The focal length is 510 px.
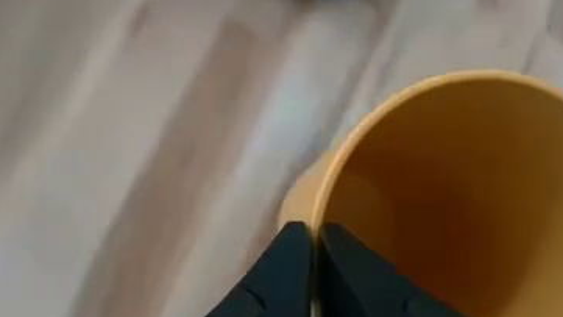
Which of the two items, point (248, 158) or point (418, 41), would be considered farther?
point (418, 41)

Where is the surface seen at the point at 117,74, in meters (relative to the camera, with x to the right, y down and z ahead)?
(-0.090, -0.046, 0.276)

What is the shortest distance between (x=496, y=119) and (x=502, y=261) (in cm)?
4.6

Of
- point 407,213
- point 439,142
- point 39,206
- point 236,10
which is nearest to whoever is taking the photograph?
point 439,142

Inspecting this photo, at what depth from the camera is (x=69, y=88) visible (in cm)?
27.0

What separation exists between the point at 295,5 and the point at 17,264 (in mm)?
208

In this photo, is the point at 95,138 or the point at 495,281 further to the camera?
the point at 95,138

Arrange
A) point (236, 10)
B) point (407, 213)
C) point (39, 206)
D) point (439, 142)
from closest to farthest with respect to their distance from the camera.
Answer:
point (439, 142), point (407, 213), point (39, 206), point (236, 10)

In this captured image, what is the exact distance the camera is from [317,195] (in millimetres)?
102

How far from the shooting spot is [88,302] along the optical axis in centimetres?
25.5

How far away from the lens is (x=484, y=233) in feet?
0.506

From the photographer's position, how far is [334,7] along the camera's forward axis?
306 millimetres

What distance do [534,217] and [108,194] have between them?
20.5 cm

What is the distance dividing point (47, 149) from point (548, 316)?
0.238m

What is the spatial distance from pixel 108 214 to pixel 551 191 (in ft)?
0.687

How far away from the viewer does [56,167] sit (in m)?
0.263

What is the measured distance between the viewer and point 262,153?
28.4 centimetres

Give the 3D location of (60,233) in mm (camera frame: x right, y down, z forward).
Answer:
(-114, 39, 258)

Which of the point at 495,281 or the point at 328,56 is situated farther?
the point at 328,56

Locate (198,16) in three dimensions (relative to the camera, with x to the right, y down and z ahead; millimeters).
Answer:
(-48, -82, 290)

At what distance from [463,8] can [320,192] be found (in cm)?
26.6

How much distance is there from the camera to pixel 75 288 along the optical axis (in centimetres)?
25.5

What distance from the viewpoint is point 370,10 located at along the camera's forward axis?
1.016 ft
